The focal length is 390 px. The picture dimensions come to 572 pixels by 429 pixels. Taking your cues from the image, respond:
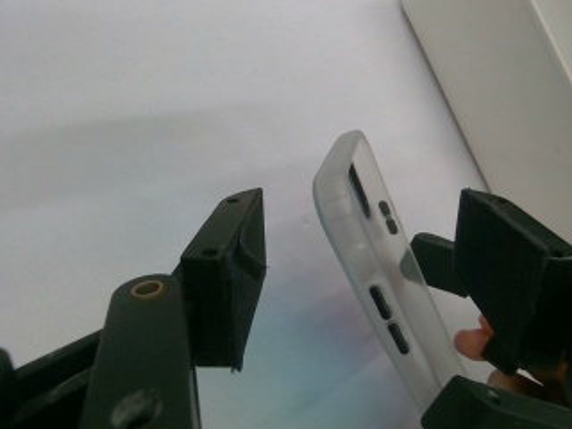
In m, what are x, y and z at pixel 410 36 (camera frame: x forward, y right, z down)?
(0.333, 0.110, -0.157)

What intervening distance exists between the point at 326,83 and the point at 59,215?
0.597 feet

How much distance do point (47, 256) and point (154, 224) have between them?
44 mm

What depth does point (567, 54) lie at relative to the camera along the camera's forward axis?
12.62 inches

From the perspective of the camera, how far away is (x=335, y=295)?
224mm

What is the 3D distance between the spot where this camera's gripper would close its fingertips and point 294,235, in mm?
114

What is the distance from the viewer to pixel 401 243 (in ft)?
0.546

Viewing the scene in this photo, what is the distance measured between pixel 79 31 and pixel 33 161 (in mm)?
73

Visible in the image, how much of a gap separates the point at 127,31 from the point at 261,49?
0.079 m

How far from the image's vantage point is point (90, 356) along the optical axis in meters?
0.069

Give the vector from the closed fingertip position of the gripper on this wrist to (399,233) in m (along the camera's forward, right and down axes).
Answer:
(0.055, 0.029, 0.006)

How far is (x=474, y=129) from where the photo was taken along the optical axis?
31.7cm

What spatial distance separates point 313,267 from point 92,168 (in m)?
0.122

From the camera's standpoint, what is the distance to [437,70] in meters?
0.329

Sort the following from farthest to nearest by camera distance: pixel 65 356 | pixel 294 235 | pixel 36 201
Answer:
pixel 294 235
pixel 36 201
pixel 65 356

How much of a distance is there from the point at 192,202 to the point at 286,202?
54 mm

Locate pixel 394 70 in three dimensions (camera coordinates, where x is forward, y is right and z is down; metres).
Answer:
(0.310, 0.089, -0.118)

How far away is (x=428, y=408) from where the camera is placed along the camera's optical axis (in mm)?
109

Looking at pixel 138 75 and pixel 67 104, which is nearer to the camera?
pixel 67 104

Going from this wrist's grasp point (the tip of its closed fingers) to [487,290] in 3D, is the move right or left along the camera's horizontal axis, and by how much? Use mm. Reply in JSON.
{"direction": "right", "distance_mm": 29}

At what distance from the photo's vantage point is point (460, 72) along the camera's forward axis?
311 mm

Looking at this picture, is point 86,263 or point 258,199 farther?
point 86,263

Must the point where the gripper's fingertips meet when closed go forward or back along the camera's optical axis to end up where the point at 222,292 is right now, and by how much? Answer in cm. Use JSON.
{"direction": "back", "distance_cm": 3.6}

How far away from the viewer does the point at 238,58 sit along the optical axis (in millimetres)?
240

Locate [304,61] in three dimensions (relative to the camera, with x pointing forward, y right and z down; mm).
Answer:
(266, 13, -105)

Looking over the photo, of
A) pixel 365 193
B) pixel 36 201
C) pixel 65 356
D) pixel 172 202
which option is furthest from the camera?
pixel 172 202
